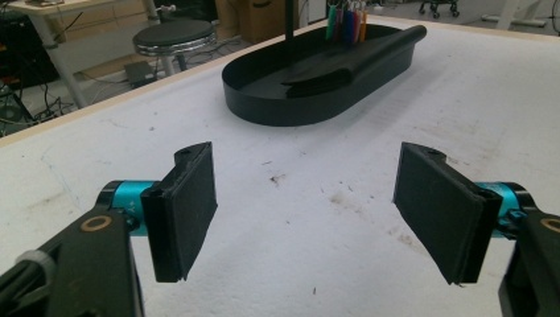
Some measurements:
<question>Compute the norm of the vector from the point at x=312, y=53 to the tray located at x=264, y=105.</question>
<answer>~211 mm.</answer>
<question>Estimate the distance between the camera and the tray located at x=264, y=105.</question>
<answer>~274 mm.</answer>
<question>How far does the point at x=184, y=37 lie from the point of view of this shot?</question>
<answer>~1027 mm.</answer>
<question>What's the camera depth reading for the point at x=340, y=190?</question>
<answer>~212 mm.</answer>
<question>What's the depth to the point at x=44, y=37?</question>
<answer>~1330 mm.</answer>
